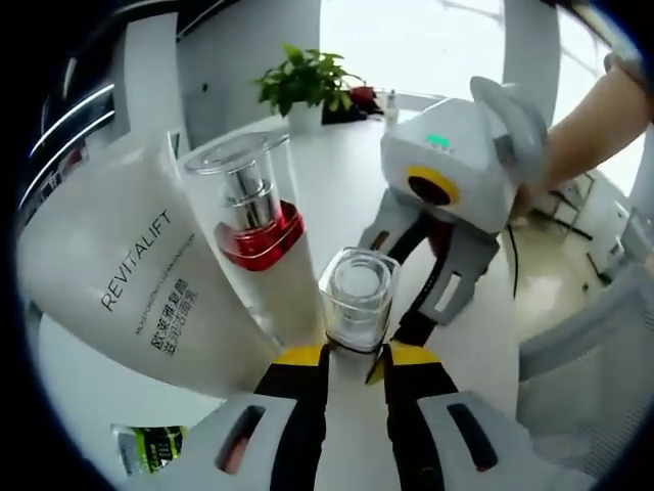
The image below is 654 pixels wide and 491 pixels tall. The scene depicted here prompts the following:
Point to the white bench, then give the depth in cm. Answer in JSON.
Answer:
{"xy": [307, 174], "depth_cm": 42.8}

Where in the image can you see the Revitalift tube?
(123, 276)

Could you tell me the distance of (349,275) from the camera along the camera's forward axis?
0.084 m

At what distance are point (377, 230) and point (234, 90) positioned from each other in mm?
2846

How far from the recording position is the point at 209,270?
63mm

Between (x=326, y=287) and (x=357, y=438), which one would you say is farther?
(x=357, y=438)

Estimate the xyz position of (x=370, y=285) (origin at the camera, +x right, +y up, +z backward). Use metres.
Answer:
(0.008, -0.013, -0.081)

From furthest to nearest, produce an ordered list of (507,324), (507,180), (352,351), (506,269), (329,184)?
(329,184) → (506,269) → (507,324) → (352,351) → (507,180)

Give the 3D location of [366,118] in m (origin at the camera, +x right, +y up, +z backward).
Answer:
(0.085, 0.651, -0.909)

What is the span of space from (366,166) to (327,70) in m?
0.499

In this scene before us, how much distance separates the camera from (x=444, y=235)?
141mm

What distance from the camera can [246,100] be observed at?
73.49 inches

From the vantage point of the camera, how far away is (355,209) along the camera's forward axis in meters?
0.327

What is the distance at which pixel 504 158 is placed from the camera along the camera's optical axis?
7.0cm

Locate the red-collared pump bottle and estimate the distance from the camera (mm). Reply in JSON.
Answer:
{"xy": [255, 240], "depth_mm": 84}

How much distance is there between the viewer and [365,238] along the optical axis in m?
0.156

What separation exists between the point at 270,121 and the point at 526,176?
130.5cm

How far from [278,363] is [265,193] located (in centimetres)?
7.6

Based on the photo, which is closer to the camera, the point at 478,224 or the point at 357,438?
the point at 478,224

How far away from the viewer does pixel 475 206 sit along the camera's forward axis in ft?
0.270
